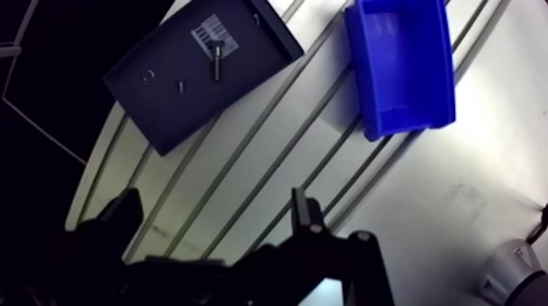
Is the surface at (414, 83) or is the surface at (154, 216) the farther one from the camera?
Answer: the surface at (154, 216)
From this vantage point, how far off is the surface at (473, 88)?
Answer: roughly 36.6 cm
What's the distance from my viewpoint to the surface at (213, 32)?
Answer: roughly 34.0 cm
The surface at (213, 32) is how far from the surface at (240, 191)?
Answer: roughly 20.9 cm
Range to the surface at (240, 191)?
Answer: roughly 41.8 cm
